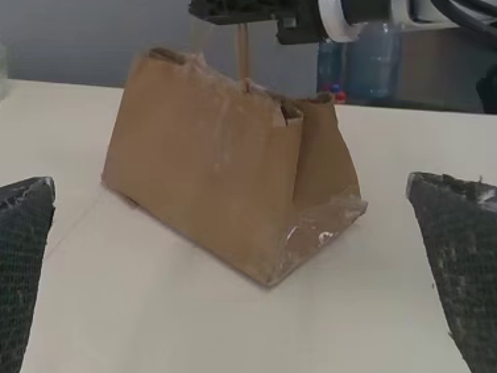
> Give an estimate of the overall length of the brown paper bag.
About 8.4 inches, I think.
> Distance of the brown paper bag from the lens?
I'd estimate 13.9 inches.
